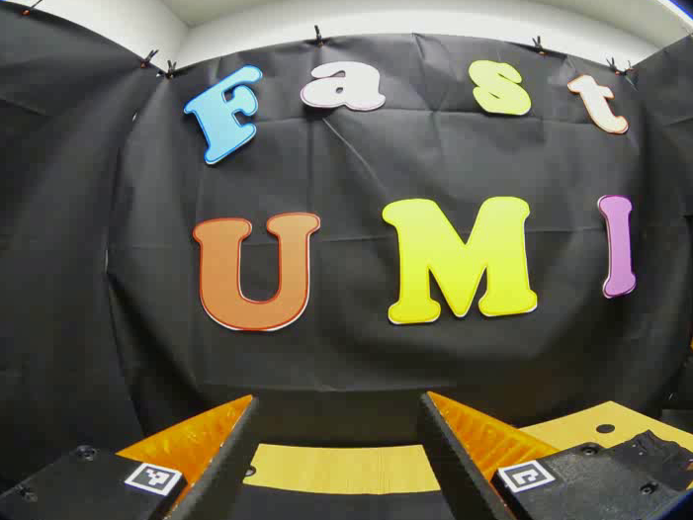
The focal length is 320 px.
pixel (369, 320) depth from viewpoint - 668 mm
pixel (273, 121) depth from viewpoint - 730 mm
pixel (118, 364) depth from viewpoint - 590 mm
pixel (374, 378) depth from viewpoint - 659 mm
pixel (419, 43) depth from viewpoint - 770 mm
pixel (247, 144) depth from viewpoint - 722 mm
